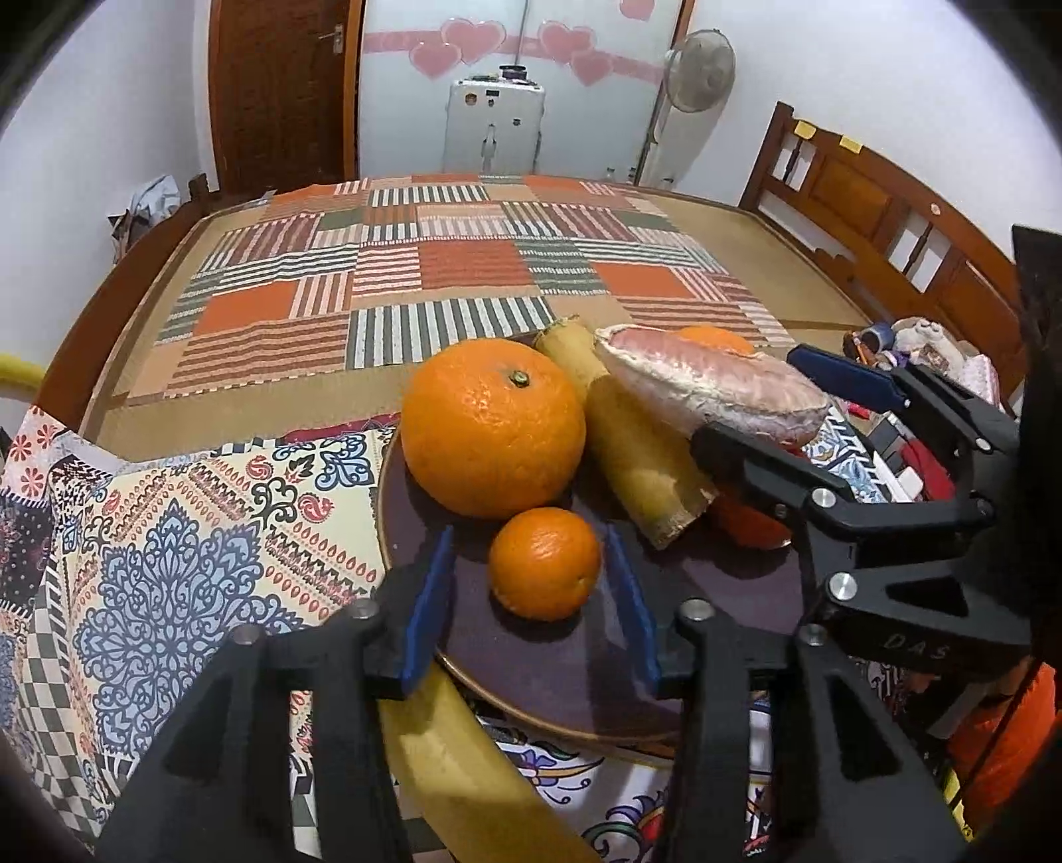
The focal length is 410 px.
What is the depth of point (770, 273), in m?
0.922
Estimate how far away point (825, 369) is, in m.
0.147
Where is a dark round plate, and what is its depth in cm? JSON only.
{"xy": [597, 690], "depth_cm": 11.4}
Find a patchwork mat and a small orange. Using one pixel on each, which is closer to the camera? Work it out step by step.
Patchwork mat: at (451, 278), depth: about 62.1 cm
Small orange: at (544, 562), depth: about 11.6 cm
Compare the depths: 11.6 < 62.1
Answer: small orange
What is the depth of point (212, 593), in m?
0.124
